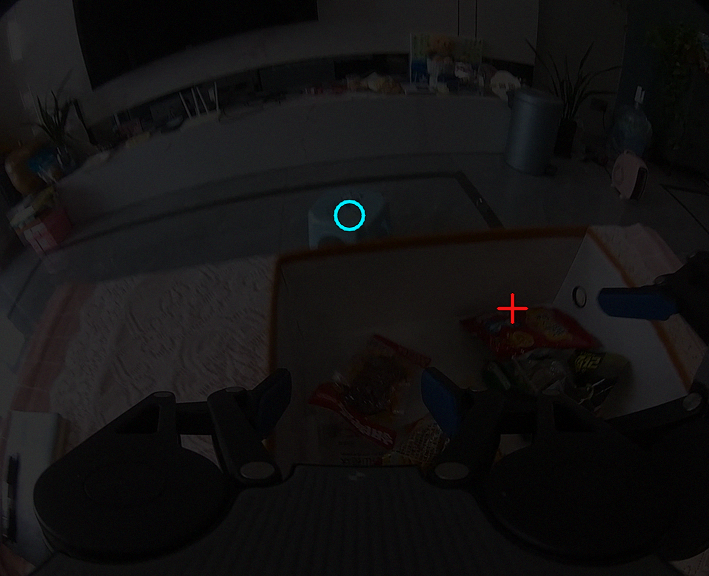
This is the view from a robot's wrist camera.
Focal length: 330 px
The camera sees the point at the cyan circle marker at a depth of 920 millimeters.
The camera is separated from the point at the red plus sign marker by 315 millimeters.
